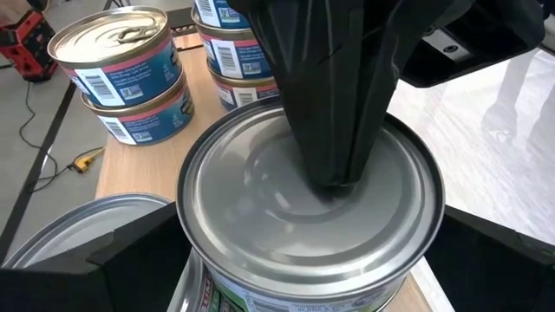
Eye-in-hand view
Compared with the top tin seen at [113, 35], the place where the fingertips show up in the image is lower.
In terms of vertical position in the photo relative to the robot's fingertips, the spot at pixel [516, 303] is further down.
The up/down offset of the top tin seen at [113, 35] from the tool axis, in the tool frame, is 7 cm up.
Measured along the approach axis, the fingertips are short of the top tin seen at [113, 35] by 13 cm.
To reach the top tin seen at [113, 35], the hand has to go left.
